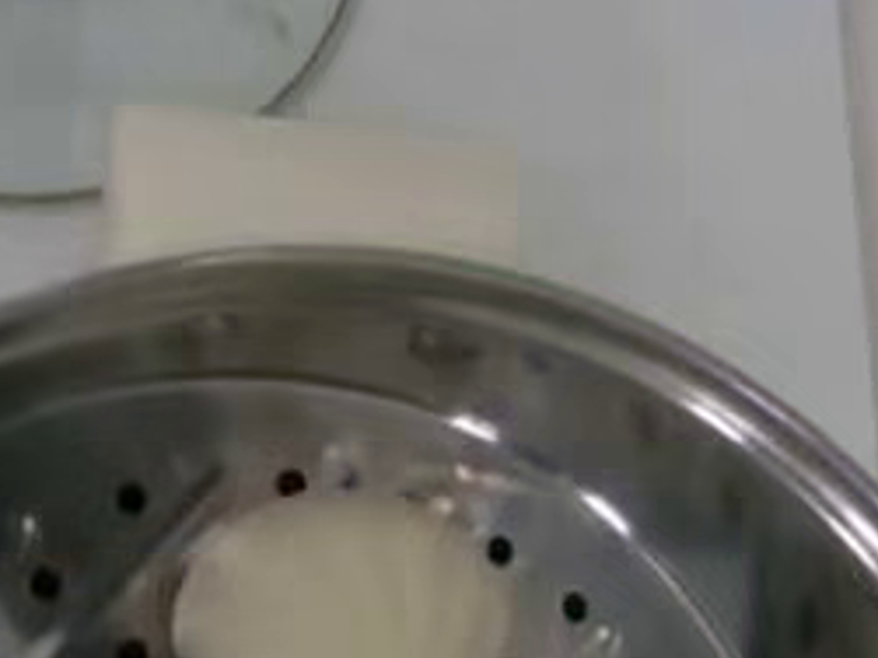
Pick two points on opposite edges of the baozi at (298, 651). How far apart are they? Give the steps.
Real size: about 6.8 cm
Endpoints: (176, 651), (505, 651)
Apparent size = 505 - 176 = 329 px
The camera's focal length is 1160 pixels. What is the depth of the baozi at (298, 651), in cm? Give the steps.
Distance from the camera = focal length * real size / apparent size = 1160 * 6.8 / 329 = 24.0 cm
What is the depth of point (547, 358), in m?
0.209
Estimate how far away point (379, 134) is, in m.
0.212
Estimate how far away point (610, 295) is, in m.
0.463
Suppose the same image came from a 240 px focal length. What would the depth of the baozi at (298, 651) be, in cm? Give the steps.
Distance from the camera = focal length * real size / apparent size = 240 * 6.8 / 329 = 5.0 cm
